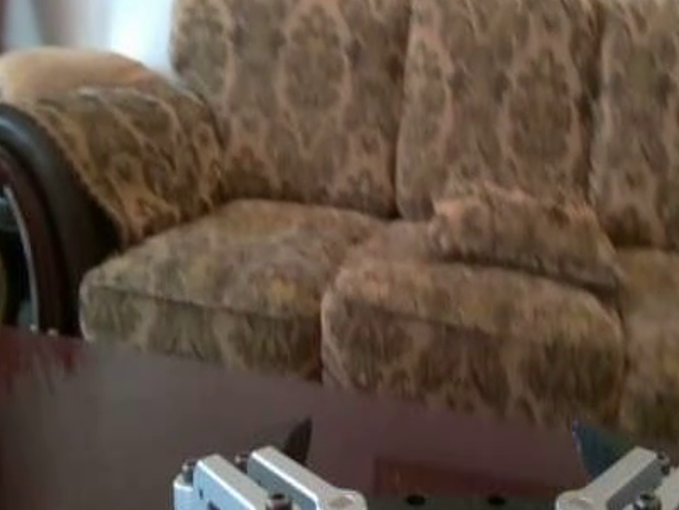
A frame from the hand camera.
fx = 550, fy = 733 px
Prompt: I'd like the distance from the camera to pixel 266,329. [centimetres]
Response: approximately 108.9 centimeters

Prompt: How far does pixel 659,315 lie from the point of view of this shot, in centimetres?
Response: approximately 98.6 centimeters

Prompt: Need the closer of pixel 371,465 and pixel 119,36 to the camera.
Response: pixel 371,465

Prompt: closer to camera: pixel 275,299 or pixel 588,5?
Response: pixel 275,299

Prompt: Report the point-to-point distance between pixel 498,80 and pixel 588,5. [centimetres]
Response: approximately 28.6 centimeters

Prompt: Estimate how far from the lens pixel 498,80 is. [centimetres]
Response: approximately 146.9 centimeters

